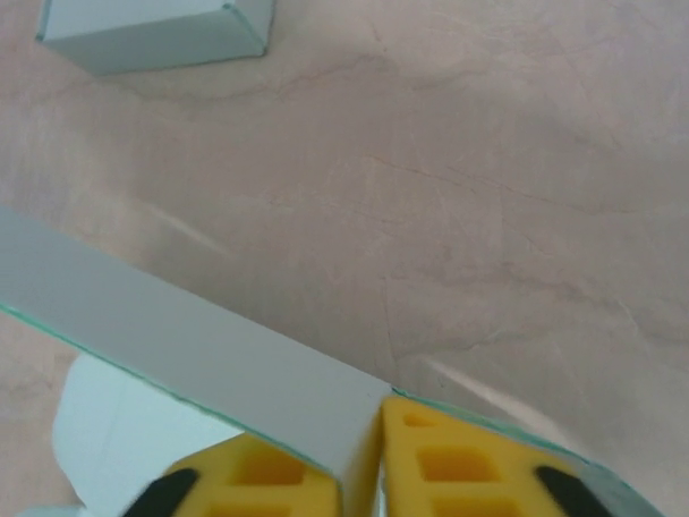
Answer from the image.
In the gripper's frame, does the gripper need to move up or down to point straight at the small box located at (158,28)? Up
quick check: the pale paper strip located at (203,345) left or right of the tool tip Left
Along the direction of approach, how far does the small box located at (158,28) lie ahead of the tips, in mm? Around 231 mm
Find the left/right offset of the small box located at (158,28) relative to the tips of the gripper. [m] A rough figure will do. Left by 0.12 m
